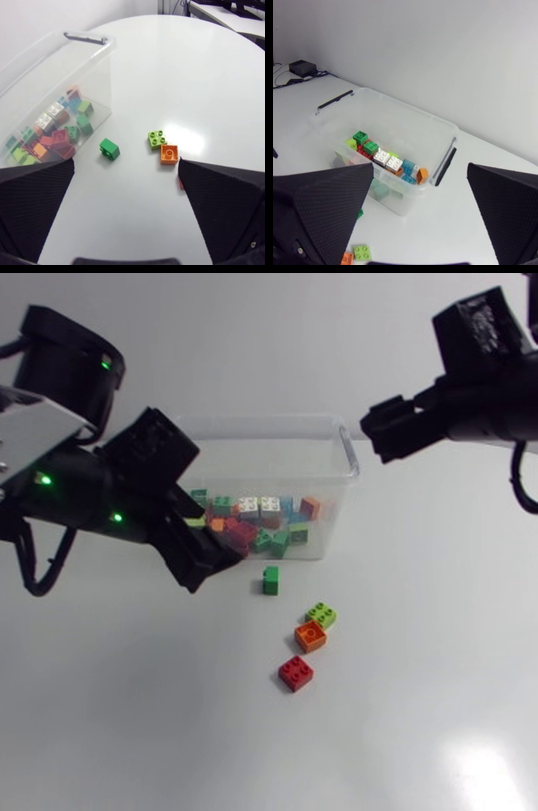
Prompt: Give me the range from the camera to the container near (392, 104). Reply in plain English.
Response: Seen from the camera, the container near (392, 104) lies at a depth of 0.398 meters.

Prompt: Of the two, the spot at (350, 219) and the spot at (396, 127), which is closest to the camera? Reply in plain English.
Response: Weighing the spot at (350, 219) against the spot at (396, 127) for camera distance, the nearer is the spot at (350, 219).

Prompt: I want to know how far the spot at (396, 127) is from the container near (392, 104). Reply in plain English.
Response: Measured point to point, the spot at (396, 127) and the container near (392, 104) are 0.059 meters apart.

Prompt: Find the depth of the spot at (522, 124). Reply in plain English.
Response: From the look of it, the spot at (522, 124) is 0.496 meters from the camera.

